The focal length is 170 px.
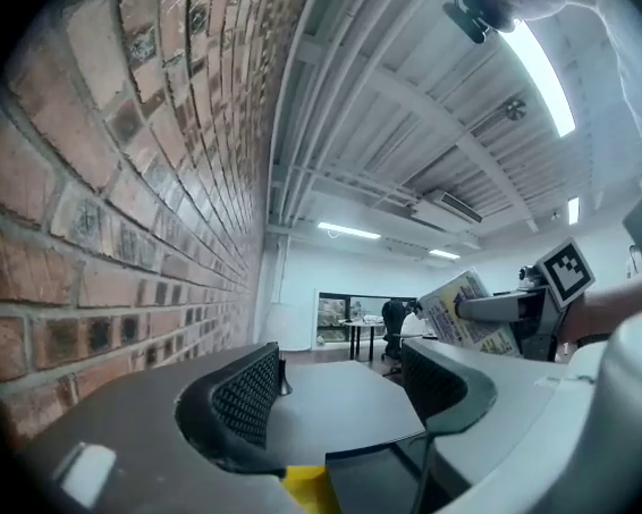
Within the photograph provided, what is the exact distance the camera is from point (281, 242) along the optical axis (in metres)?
3.72

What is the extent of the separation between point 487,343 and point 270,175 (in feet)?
7.43

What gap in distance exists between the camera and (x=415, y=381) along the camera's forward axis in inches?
3.26

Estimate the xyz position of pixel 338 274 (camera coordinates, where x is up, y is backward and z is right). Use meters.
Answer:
(-0.405, -4.012, 0.412)

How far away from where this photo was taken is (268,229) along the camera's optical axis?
129.70 inches

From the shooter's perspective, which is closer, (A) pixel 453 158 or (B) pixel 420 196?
(A) pixel 453 158

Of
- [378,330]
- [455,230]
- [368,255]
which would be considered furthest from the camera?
[368,255]

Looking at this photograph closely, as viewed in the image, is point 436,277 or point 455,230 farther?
point 436,277

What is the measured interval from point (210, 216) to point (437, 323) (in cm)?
63.6

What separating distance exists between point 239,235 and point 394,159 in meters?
2.09

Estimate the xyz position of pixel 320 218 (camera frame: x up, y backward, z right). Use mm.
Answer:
(839, -3667, -18)

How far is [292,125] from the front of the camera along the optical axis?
5.546ft

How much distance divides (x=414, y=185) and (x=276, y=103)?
2.28 meters

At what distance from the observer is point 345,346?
376.9 cm

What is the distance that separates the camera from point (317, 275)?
391.7cm

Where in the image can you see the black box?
(382, 487)

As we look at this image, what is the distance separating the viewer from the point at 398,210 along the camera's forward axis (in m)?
2.75

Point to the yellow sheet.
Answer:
[310,498]

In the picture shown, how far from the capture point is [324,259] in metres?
4.01
